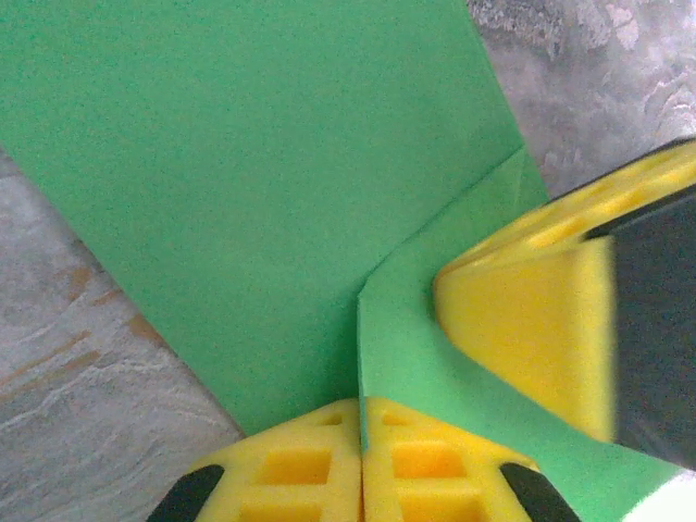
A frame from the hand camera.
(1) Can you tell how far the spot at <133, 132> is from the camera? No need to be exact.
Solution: 7 cm.
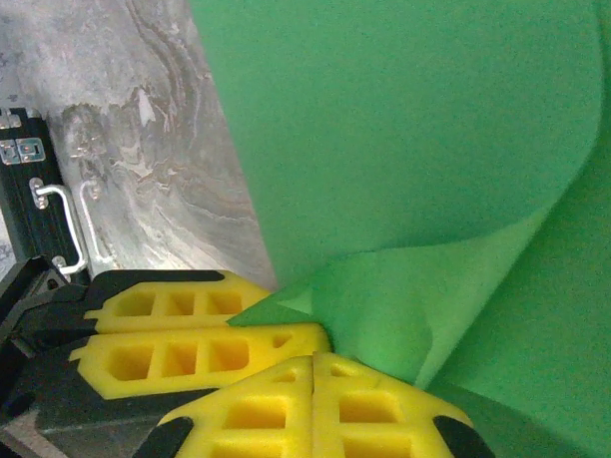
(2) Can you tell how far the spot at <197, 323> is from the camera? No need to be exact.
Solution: 11 cm.
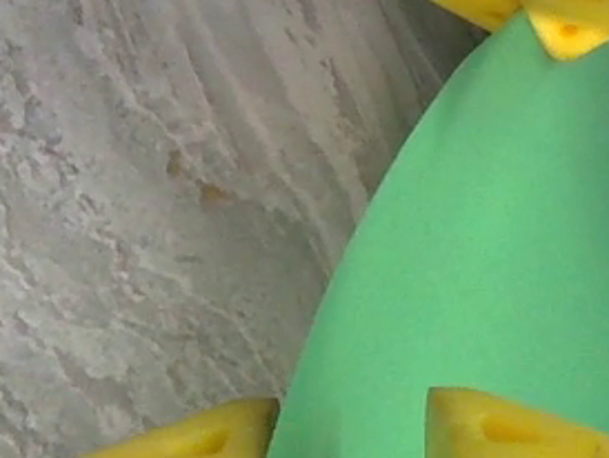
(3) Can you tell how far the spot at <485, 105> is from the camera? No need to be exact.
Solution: 13 cm.
